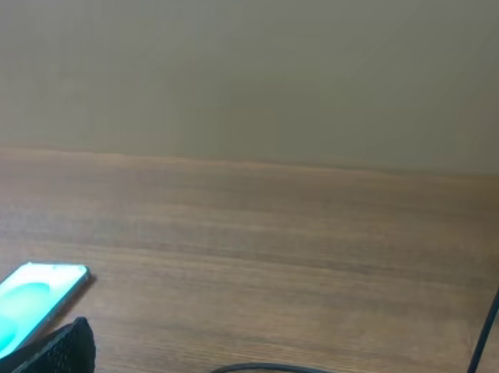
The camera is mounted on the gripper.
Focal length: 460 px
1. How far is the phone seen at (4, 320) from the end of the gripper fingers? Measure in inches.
14.2
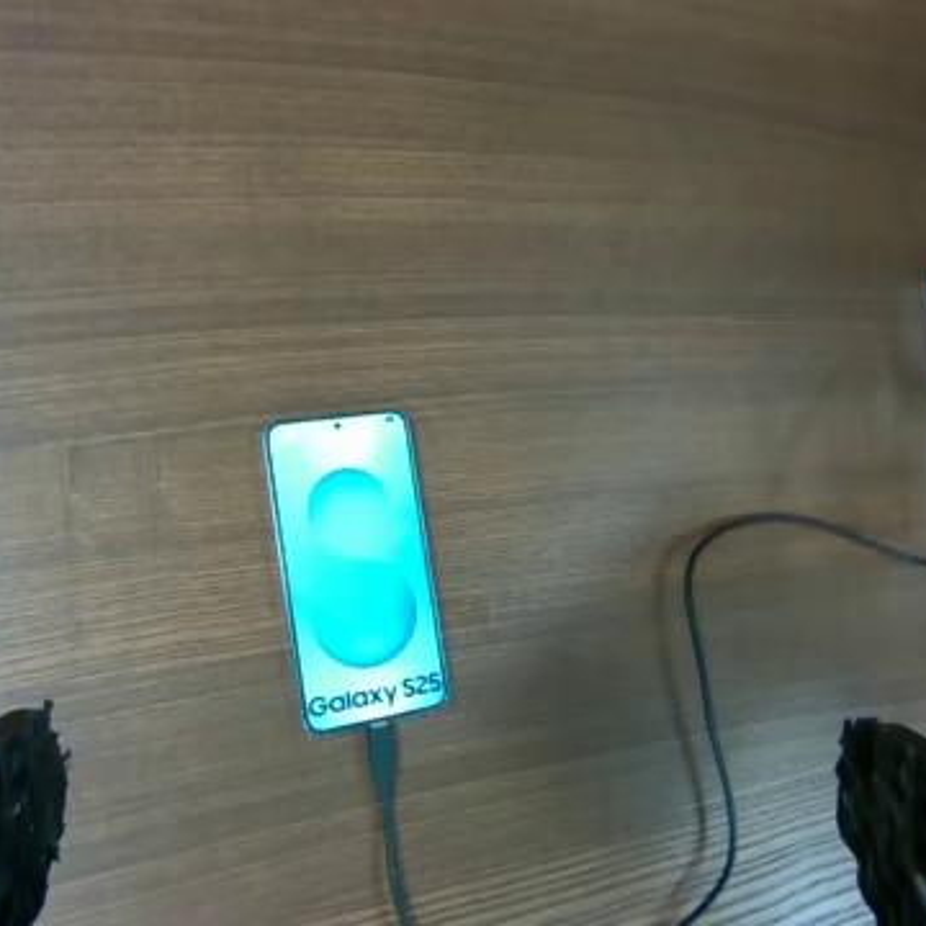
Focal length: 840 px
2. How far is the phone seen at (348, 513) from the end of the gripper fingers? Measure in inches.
12.2
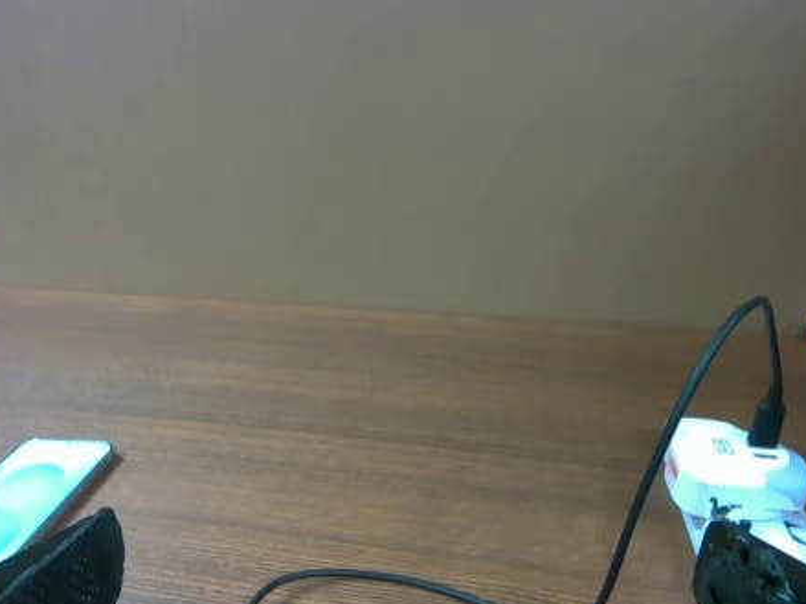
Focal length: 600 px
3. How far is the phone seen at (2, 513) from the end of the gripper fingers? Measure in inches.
14.2
